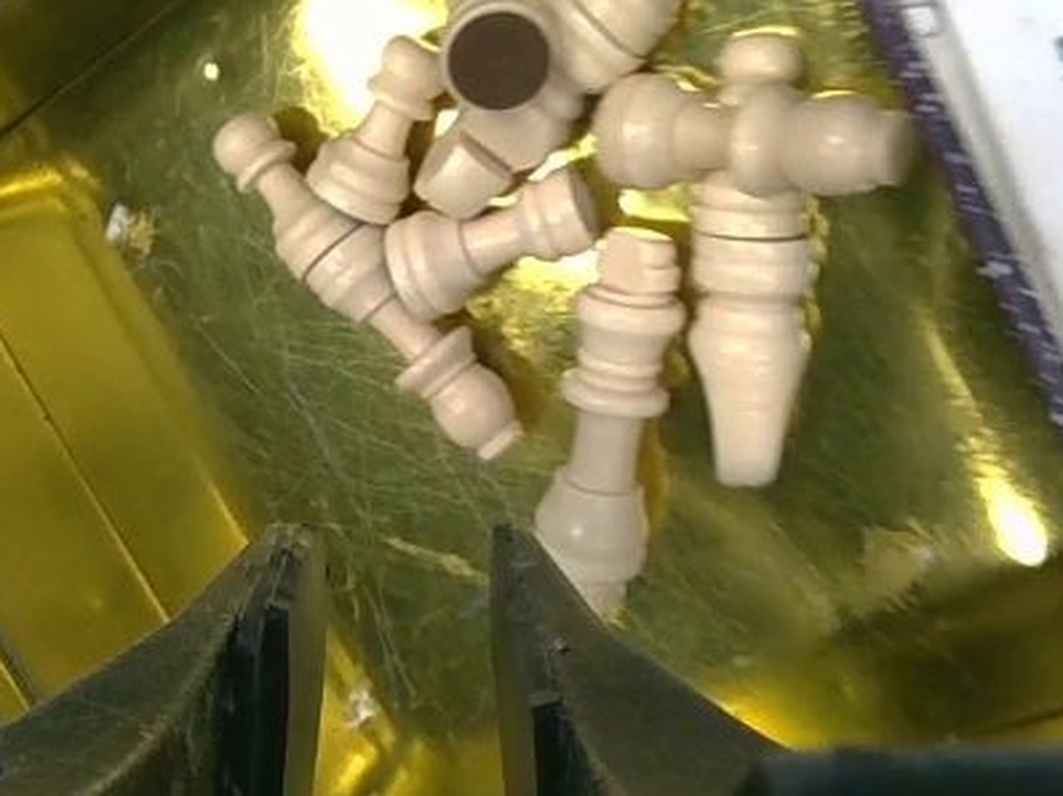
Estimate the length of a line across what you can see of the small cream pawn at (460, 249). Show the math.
True span ≈ 3.3 cm
Edges: (392, 282), (586, 191)
Apparent span = √((586 − 392)² + (282 − 191)²) = 214 px
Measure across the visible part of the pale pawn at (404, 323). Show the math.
True span ≈ 6.9 cm
Edges: (219, 129), (514, 439)
Apparent span = √((514 − 219)² + (439 − 129)²) = 428 px
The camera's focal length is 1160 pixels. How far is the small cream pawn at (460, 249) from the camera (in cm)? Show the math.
Distance from the camera = focal length × true span ÷ apparent span = 1160 × 3.3 ÷ 214 = 17.9 cm
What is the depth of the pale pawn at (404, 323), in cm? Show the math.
Distance from the camera = focal length × true span ÷ apparent span = 1160 × 6.9 ÷ 428 = 18.7 cm
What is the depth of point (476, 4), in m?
0.154
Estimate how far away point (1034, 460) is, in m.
0.172
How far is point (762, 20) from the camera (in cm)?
16.6
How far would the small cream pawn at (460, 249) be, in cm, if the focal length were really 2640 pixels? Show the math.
Distance from the camera = focal length × true span ÷ apparent span = 2640 × 3.3 ÷ 214 = 40.7 cm
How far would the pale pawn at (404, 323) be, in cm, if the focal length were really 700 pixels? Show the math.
Distance from the camera = focal length × true span ÷ apparent span = 700 × 6.9 ÷ 428 = 11.3 cm
